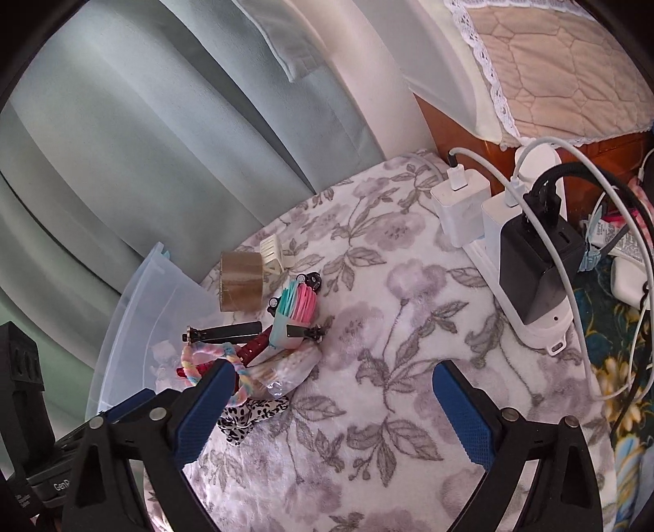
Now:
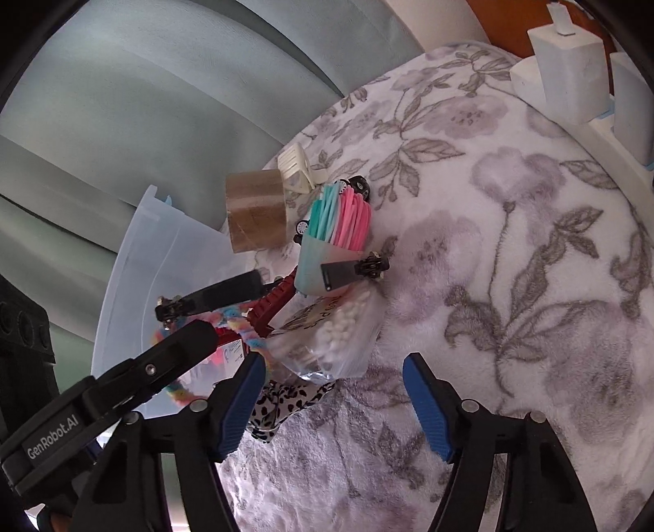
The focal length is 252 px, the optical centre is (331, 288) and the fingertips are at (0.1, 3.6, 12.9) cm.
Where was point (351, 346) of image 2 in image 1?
[295, 372]
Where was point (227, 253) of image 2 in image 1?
[210, 309]
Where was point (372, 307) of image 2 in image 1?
[312, 357]
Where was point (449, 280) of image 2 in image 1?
[361, 345]
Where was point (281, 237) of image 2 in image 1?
[256, 305]
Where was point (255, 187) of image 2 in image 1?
[243, 266]
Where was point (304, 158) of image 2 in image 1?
[279, 247]
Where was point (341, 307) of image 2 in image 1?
[294, 353]
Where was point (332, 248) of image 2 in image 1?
[292, 321]
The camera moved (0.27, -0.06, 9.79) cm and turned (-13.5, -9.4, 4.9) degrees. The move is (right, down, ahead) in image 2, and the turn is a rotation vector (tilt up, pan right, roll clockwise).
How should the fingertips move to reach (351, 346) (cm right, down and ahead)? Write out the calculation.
Same point in image 1: (295, 372)
Lens distortion: too large to triangulate
Depth ≈ 11.6 cm
Right of the camera = (x − centre x) × depth / focal length = (351 − 331) × 11.6 / 252 = 0.9 cm
Down from the camera = (y − centre y) × depth / focal length = (346 − 288) × 11.6 / 252 = 2.7 cm
Offset = (right, down, depth) − fingertips = (0.9, 2.7, 11.6) − (0.1, 3.6, 12.9) = (0.8, -0.9, -1.3) cm
Between the fingers? maybe
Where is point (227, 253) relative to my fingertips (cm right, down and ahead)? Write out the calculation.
Same point in image 1: (210, 309)
Lens distortion: too large to triangulate
Depth ≈ 30.5 cm
Right of the camera ≈ -13.6 cm
Down from the camera ≈ -4.5 cm
Offset = (right, down, depth) − fingertips = (-13.6, -4.5, 30.5) − (0.1, 3.6, 12.9) = (-13.7, -8.1, 17.6) cm
Between the fingers? no
